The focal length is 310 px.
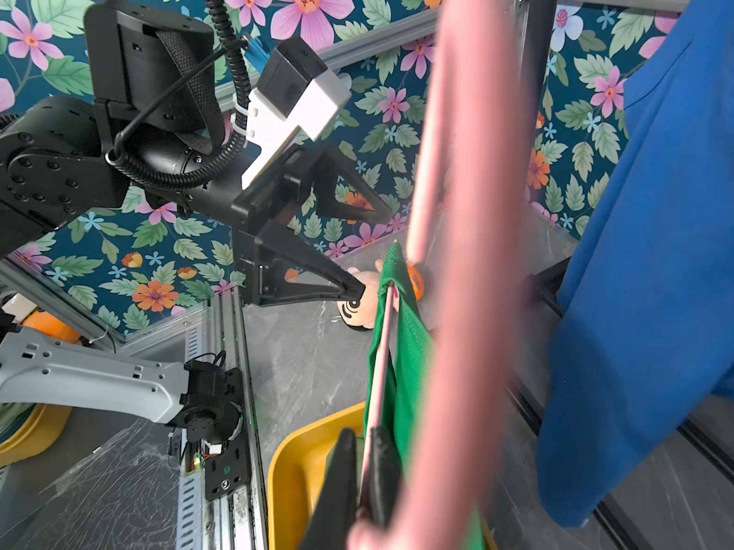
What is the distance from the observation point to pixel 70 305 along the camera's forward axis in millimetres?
637

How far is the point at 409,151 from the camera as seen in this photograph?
71.5 centimetres

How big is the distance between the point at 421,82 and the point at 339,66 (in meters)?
0.185

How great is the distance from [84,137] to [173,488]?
1.720 ft

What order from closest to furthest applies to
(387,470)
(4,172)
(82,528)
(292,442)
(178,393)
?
(387,470) → (4,172) → (178,393) → (292,442) → (82,528)

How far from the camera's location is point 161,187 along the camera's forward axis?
8.62 inches

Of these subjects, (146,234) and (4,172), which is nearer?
(4,172)

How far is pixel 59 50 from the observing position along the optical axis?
40.5 cm

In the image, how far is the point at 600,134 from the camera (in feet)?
1.778

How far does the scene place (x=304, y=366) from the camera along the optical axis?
602 millimetres

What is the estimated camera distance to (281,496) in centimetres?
42.3

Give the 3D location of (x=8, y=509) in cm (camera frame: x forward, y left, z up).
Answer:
(52.8, 62.8, -38.2)

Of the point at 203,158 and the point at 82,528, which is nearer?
the point at 203,158

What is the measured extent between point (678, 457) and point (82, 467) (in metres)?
0.929

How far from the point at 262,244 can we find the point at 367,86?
51.9cm

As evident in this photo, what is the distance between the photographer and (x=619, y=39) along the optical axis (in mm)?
461

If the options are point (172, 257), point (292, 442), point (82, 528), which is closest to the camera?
point (292, 442)

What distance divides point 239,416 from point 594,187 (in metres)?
0.754

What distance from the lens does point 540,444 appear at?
0.433m

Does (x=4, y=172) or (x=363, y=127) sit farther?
(x=363, y=127)

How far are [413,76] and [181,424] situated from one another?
69.3 cm

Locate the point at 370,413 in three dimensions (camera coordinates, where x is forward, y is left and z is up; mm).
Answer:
(93, -1, -38)

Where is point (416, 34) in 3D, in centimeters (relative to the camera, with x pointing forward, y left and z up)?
(54.4, -8.6, 39.5)
